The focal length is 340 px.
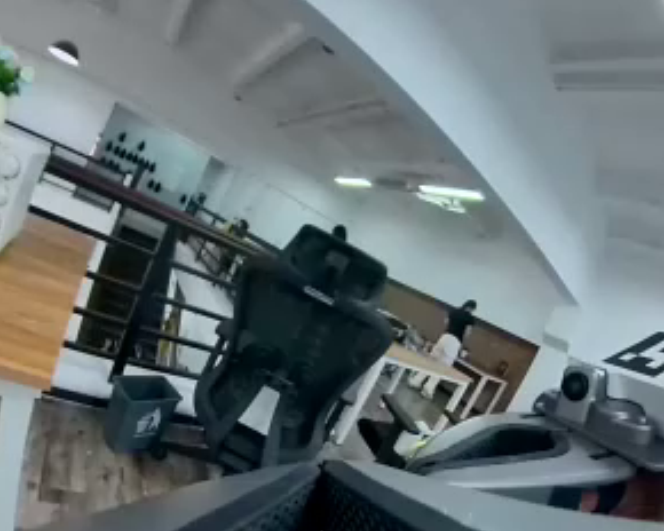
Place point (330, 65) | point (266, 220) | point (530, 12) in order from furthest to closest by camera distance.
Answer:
point (266, 220), point (330, 65), point (530, 12)

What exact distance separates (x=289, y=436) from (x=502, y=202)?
249.6cm

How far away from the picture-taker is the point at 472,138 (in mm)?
2328

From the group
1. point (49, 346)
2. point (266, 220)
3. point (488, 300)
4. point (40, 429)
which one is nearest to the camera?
point (49, 346)

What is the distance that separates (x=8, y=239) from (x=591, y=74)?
3.836m

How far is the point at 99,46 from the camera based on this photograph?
14.348 ft

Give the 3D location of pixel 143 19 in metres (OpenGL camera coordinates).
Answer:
(-2.869, 3.840, -4.327)

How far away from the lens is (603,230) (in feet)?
13.622

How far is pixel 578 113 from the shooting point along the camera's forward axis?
2.847m

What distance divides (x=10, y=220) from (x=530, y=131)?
343.2 cm

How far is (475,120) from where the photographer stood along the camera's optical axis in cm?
230.7

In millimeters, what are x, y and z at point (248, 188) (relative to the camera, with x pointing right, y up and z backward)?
(-1552, 1443, -6287)

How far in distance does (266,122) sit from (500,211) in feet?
15.588

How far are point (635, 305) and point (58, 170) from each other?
18.803ft

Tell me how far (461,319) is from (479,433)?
5.064 meters

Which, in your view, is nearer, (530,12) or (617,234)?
(530,12)

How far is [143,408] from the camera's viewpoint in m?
1.208

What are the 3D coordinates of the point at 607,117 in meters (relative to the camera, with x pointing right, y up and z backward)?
(2.618, 1.435, -2.678)

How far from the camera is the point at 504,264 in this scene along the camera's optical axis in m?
5.156

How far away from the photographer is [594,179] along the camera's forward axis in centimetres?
359.0

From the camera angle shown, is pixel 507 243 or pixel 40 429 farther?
pixel 507 243

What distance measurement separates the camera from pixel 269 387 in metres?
1.066

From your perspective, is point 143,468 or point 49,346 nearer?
point 49,346
